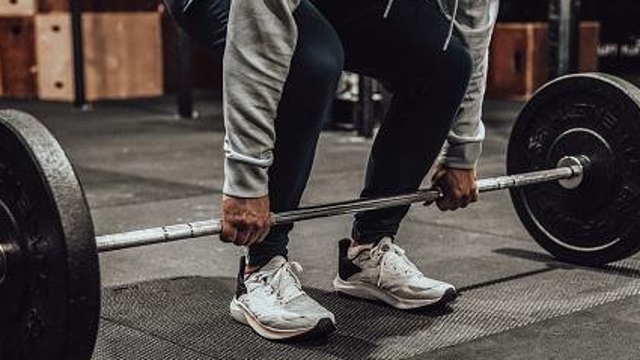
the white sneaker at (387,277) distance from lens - 333 centimeters
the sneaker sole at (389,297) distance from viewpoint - 335 centimeters
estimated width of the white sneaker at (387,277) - 12 centimeters
